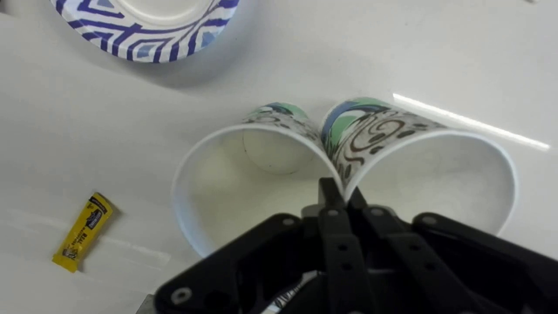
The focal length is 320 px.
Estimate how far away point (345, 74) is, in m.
0.257
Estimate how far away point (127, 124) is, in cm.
28.9
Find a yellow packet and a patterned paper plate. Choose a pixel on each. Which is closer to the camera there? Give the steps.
Yellow packet: at (82, 233), depth ≈ 33.0 cm
Patterned paper plate: at (175, 41), depth ≈ 22.8 cm
Comparison: 22.8 < 33.0
Closer: patterned paper plate
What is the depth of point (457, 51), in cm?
24.4
